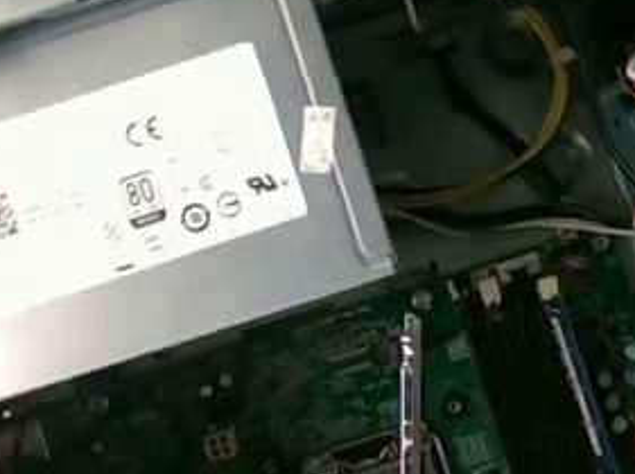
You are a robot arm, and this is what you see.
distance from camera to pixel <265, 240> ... 208 mm
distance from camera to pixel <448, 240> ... 356 mm
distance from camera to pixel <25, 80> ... 212 mm
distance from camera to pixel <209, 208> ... 209 mm
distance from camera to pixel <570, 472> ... 335 mm
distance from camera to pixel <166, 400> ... 350 mm
